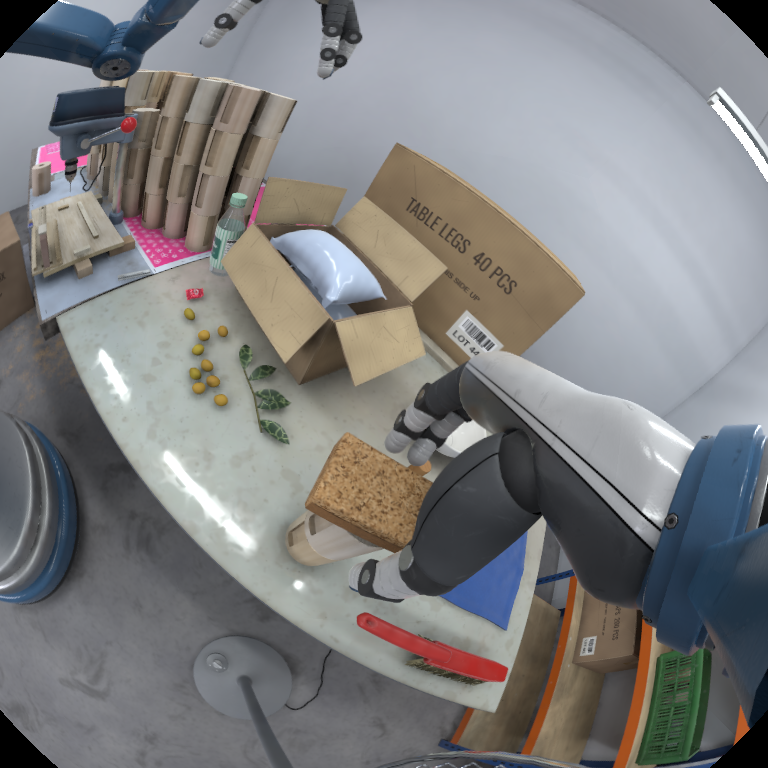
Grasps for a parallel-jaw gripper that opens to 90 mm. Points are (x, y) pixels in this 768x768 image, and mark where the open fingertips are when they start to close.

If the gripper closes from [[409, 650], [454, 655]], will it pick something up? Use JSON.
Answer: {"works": false, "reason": "too_narrow"}

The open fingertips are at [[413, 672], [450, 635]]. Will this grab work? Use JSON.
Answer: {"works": true}

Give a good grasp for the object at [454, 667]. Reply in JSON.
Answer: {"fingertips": [[425, 672], [440, 636]]}

